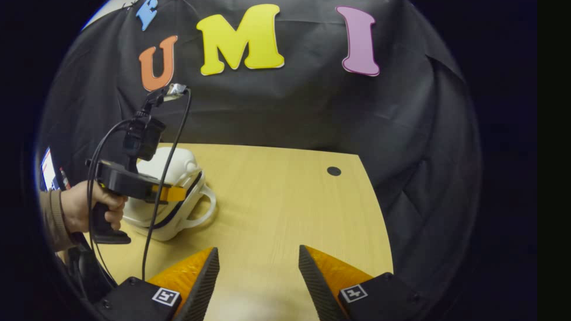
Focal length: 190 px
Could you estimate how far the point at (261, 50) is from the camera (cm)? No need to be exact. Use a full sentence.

The estimated depth of the point at (261, 50) from the camera is 57 cm.

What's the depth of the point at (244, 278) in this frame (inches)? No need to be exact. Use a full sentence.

From the viewpoint of this photo, the point at (244, 278) is 12 in away.

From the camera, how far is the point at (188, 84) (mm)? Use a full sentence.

From the viewpoint of this photo, the point at (188, 84) is 694 mm away.

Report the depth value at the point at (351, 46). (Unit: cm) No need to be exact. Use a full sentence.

The point at (351, 46) lies at roughly 52 cm from the camera.

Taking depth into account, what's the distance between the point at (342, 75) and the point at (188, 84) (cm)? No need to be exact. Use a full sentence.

The distance separating the point at (342, 75) and the point at (188, 84) is roughly 67 cm.

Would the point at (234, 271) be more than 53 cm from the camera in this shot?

No.

